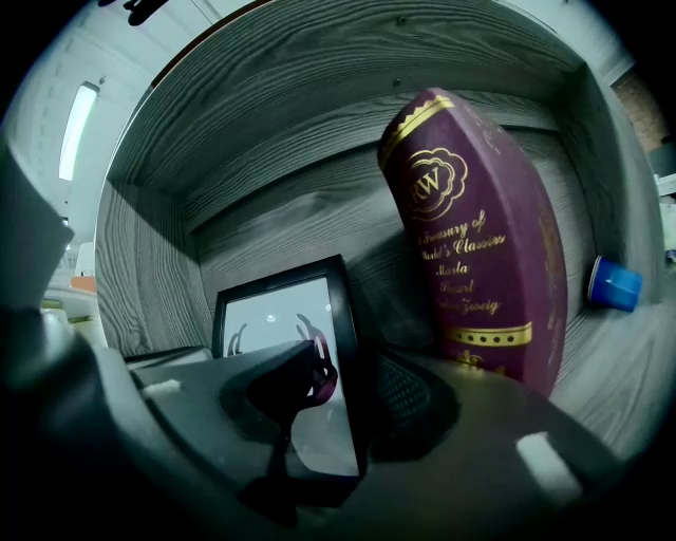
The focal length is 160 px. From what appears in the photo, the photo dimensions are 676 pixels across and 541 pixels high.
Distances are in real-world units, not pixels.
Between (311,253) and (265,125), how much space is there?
139mm

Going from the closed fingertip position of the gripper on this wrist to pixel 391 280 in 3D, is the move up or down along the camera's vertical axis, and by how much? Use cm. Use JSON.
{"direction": "up", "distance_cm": 4.0}

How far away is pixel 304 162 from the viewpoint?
13.9 cm

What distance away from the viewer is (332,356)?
10.3cm

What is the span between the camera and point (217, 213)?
163 mm

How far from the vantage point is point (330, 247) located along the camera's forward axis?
148mm

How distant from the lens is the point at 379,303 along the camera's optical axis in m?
0.140

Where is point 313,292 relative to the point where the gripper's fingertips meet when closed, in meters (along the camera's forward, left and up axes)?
(0.023, 0.014, 0.032)

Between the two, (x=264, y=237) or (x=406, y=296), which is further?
(x=264, y=237)

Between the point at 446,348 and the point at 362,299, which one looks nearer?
the point at 446,348

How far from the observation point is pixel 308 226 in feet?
0.497

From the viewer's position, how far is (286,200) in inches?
6.09

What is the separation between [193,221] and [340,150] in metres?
0.207

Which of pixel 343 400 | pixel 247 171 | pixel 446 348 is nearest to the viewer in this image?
pixel 446 348

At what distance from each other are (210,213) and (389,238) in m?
0.210

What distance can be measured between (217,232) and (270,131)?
0.447 feet

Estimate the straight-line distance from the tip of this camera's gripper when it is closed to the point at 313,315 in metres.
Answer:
0.027

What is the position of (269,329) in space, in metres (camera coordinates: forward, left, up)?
(0.127, 0.060, -0.054)

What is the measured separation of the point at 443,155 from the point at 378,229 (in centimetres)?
10.0

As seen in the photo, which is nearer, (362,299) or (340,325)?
(340,325)

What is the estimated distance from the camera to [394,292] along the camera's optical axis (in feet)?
0.451

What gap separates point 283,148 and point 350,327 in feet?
0.587

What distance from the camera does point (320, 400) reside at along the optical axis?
3.68 inches

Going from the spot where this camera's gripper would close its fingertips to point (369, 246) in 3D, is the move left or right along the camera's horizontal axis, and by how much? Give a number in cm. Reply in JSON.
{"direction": "right", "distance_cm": 3.4}

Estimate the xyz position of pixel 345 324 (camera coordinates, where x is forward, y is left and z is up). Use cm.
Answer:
(10.8, -0.5, -4.1)

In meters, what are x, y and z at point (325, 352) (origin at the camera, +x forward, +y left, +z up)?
(0.104, 0.009, -0.061)

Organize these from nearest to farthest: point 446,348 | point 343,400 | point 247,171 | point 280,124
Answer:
point 446,348 → point 343,400 → point 280,124 → point 247,171
